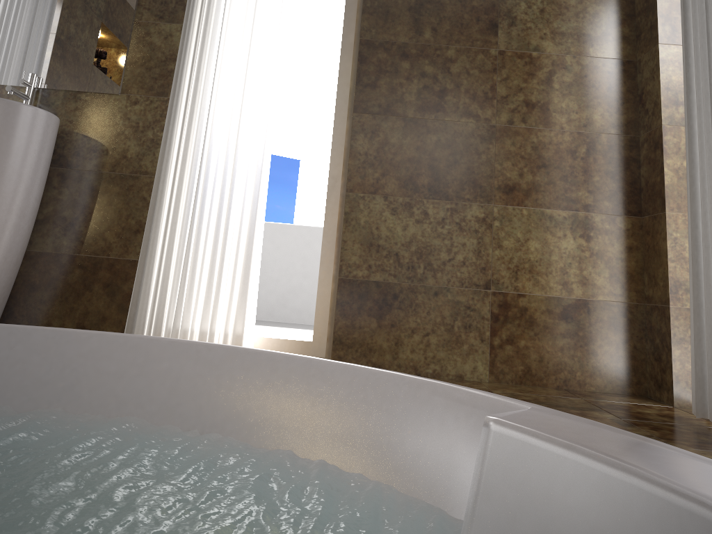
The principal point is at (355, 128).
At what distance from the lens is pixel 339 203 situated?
2699mm

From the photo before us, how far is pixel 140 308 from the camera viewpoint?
241 cm

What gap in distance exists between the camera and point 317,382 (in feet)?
3.34

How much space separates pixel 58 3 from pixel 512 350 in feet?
8.29

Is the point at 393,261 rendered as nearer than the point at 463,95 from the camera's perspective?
Yes

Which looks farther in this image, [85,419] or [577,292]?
[577,292]

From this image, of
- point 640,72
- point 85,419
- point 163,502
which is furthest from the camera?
point 640,72

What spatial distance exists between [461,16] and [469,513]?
7.72 feet

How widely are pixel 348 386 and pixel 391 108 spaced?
1.78 m

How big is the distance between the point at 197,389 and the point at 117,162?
1.75 metres

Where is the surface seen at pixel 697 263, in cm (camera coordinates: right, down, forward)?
(115, 45, 202)

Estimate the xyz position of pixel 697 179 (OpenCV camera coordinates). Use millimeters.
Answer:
(1188, 175, 2094)

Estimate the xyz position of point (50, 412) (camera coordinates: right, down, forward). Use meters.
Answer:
(-0.52, 0.49, 1.03)

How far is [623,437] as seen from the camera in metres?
0.66

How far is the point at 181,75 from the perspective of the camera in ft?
8.76

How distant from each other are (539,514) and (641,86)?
2.41m

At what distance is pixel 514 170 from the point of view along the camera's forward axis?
2613 mm

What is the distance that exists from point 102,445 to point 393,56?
2089 mm

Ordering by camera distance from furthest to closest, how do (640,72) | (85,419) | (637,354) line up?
(640,72), (637,354), (85,419)

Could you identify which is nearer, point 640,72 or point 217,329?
point 217,329

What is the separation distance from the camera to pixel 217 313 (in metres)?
2.43

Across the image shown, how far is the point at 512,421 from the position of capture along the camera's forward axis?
689 mm

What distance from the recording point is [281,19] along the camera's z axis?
9.10 ft
